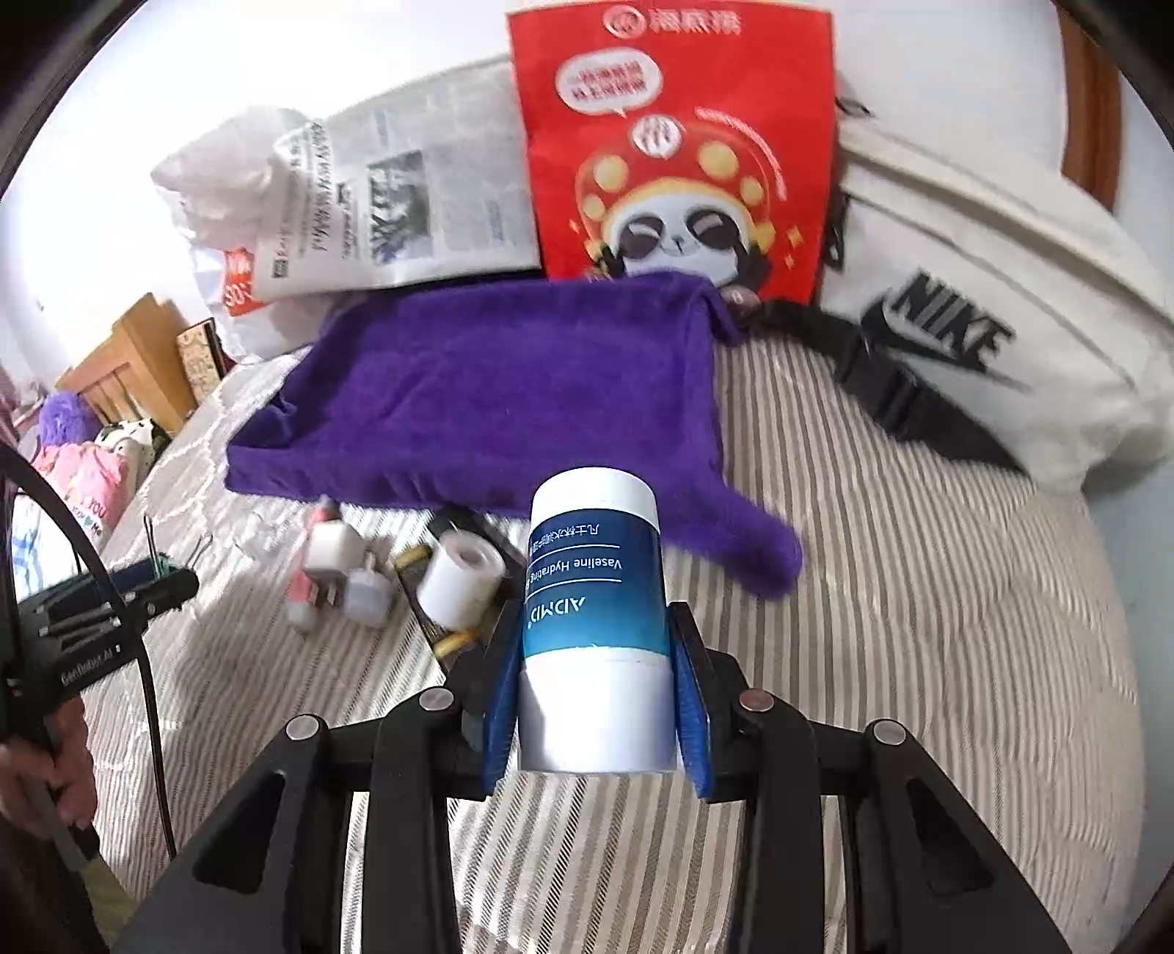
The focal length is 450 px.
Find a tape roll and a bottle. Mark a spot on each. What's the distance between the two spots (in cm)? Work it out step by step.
Tape roll: pixel (467, 571), depth ≈ 17.2 cm
Bottle: pixel (596, 667), depth ≈ 8.5 cm
Gap in the image plane ≈ 5.1 cm
Depth gap = 17.2 - 8.5 = 8.7 cm
Distance = √(gap in the image plane² + depth gap²) = √(5.1² + 8.7²) = 10.1 cm
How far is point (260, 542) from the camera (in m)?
0.239
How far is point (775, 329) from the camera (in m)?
0.312
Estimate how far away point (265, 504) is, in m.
0.261
